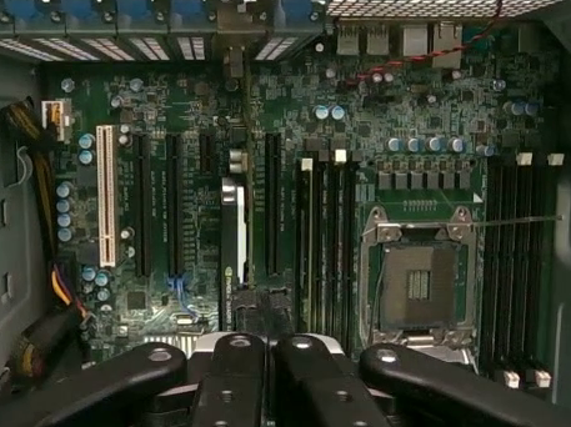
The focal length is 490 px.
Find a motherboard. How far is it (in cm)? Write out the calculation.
Pixel: (305, 191)
Edges: (58, 202), (543, 192)
Size in the image = √((543 − 58)² + (202 − 192)²) = 485 px
Actual size ≈ 30.8 cm
Distance = focal length × actual size / size in the image = 490 × 30.8 / 485 = 31.1 cm
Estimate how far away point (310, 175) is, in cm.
28.5
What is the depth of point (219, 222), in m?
0.31
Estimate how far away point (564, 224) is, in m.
0.32
